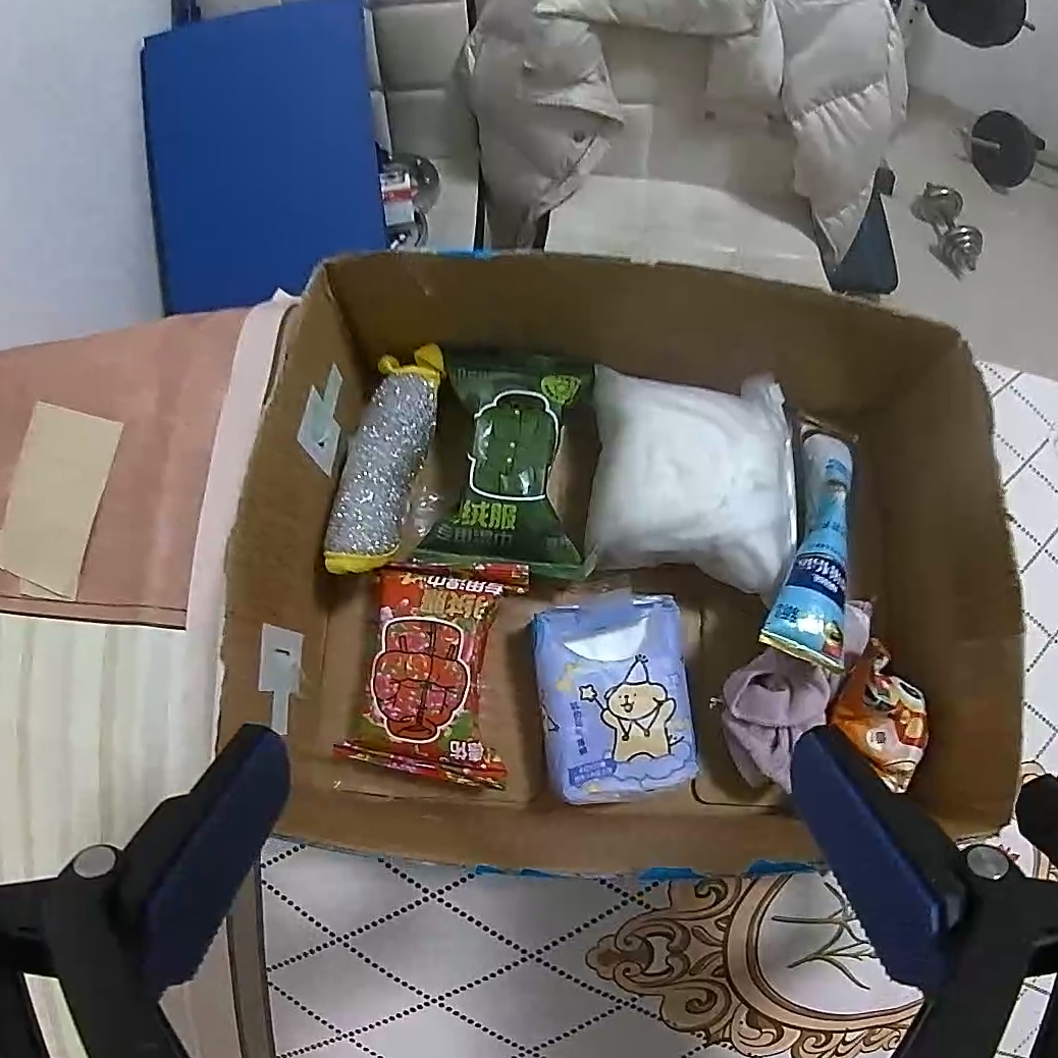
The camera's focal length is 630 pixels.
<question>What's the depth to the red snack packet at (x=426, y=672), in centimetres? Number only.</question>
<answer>28.0</answer>
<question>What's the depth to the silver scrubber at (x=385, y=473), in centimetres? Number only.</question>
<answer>29.5</answer>
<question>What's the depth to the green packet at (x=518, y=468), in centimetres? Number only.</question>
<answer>29.6</answer>
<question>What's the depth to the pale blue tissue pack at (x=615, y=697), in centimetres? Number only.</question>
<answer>28.5</answer>
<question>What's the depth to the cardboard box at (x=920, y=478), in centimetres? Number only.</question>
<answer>30.7</answer>
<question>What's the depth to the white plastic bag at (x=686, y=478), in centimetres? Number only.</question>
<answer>28.9</answer>
